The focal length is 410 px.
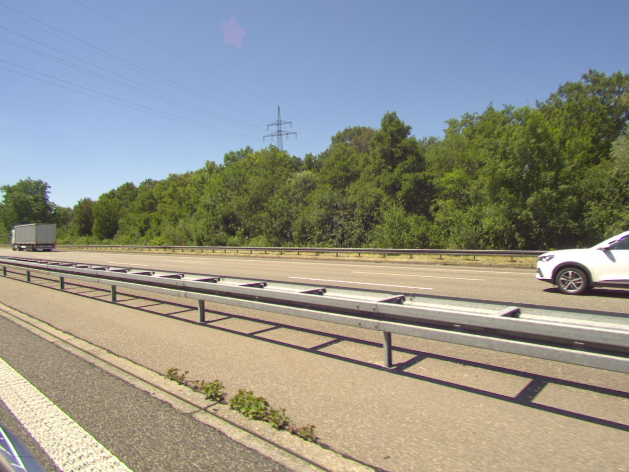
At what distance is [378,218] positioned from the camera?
32613mm

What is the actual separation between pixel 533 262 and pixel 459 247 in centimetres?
481

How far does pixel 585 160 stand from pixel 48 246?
211 ft

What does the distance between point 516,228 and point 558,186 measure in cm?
314

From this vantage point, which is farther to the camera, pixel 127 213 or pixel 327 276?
pixel 127 213

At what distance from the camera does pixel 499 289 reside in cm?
1116

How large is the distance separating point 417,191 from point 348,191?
6.91m

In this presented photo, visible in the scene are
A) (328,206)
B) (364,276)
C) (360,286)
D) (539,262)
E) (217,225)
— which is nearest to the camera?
(360,286)

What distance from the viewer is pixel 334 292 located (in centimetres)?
1080

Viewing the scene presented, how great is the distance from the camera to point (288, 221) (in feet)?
123

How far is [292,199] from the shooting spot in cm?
4699

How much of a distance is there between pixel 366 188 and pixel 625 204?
1744 centimetres

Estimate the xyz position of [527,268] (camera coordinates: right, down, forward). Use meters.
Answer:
(10.31, 1.53, 19.48)

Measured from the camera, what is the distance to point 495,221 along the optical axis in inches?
961

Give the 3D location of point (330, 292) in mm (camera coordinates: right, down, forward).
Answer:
(448, 1457, 10905)

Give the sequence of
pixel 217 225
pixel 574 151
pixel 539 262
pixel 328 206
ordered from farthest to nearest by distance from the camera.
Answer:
pixel 217 225 > pixel 328 206 > pixel 574 151 > pixel 539 262

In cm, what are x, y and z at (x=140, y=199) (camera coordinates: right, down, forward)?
(-3070, -628, 7430)

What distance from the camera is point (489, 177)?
2588cm

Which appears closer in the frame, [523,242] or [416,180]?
[523,242]

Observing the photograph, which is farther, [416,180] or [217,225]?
[217,225]

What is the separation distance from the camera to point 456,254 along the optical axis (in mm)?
22457

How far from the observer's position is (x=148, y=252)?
49.9 metres

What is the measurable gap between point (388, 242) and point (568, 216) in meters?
10.8
